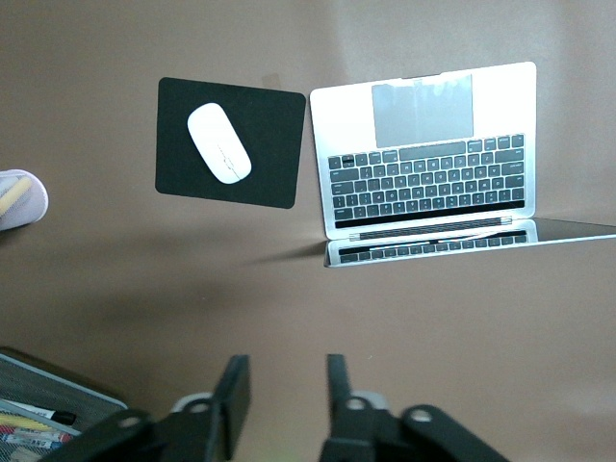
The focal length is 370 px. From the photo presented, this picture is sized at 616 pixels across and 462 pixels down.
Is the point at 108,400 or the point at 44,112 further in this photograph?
the point at 108,400

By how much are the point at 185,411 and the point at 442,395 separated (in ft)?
1.935

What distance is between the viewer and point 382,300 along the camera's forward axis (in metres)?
0.574

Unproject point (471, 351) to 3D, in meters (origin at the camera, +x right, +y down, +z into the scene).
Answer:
(0.254, 0.185, 0.588)

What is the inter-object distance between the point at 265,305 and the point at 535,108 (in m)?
0.478

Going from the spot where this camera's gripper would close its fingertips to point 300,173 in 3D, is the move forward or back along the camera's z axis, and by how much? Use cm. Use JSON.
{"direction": "forward", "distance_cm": 37.0}

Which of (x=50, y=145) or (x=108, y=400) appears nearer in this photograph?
(x=50, y=145)

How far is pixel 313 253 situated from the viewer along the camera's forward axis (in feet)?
1.837

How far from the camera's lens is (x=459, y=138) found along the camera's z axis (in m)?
0.514

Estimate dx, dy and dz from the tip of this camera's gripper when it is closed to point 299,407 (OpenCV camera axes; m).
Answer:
(-0.008, 0.225, 0.454)

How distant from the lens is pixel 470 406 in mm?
610

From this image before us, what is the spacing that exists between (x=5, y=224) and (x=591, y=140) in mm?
811

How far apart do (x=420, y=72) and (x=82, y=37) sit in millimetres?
461

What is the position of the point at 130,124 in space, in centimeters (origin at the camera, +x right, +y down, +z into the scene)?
(-25.6, -15.7, 52.6)

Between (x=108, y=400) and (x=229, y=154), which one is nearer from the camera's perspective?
(x=229, y=154)

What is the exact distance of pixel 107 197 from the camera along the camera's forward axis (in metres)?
0.549

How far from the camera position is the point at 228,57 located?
0.503 metres

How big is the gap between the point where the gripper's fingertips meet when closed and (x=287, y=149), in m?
0.407

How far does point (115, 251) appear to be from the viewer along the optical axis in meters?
0.567

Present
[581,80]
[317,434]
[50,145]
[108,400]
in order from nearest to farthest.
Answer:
[581,80], [50,145], [108,400], [317,434]

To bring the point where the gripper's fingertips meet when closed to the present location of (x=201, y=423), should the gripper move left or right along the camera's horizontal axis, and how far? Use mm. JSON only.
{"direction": "left", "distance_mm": 21}

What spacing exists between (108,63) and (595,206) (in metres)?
0.717

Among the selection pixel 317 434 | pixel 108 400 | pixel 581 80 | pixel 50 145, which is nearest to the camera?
pixel 581 80

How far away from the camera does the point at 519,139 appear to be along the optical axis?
20.20 inches

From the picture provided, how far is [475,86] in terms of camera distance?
501mm

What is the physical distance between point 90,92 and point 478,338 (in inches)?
26.75

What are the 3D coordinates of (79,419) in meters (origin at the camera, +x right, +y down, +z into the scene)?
(-0.367, 0.291, 0.585)
